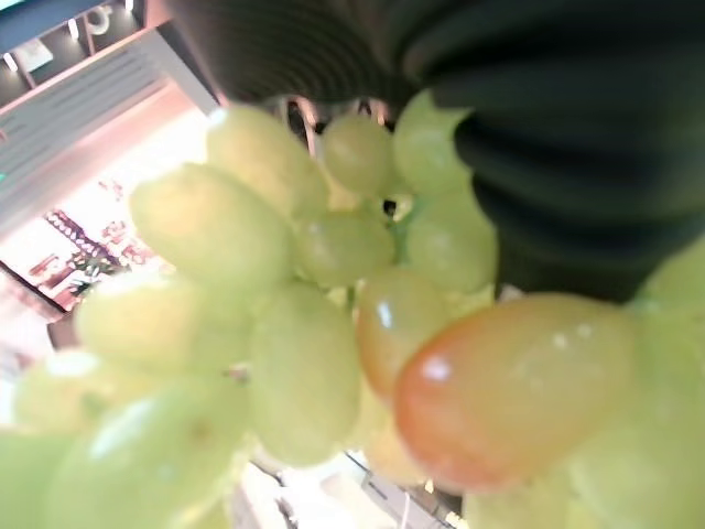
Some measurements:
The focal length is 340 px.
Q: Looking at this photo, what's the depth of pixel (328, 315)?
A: 8 cm.
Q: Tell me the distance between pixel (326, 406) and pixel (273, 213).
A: 4 cm.
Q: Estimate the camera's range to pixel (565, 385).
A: 7 cm.
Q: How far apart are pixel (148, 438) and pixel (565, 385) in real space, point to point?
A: 8 cm.
